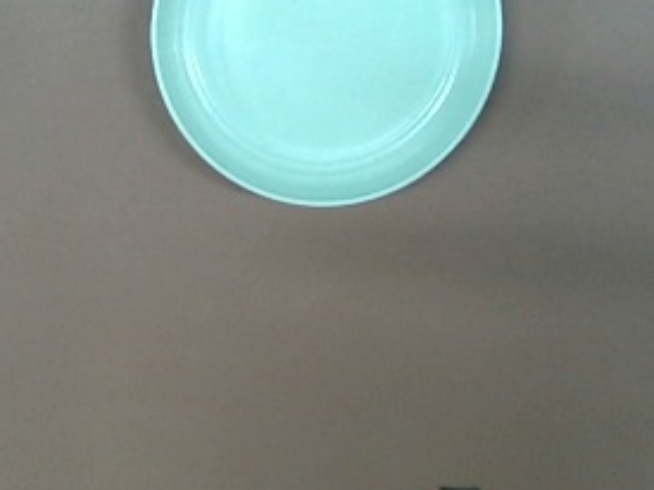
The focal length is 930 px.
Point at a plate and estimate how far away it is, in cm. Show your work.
Position in the image: (327, 29)
Edge pixels: (151, 29), (502, 29)
Size in pixels = 502 - 151 = 351 px
True size: about 20.3 cm
Depth = focal length * true size / size in pixels = 930 * 20.3 / 351 = 53.8 cm
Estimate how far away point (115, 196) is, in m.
0.583
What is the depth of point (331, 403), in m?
0.613
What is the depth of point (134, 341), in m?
0.608
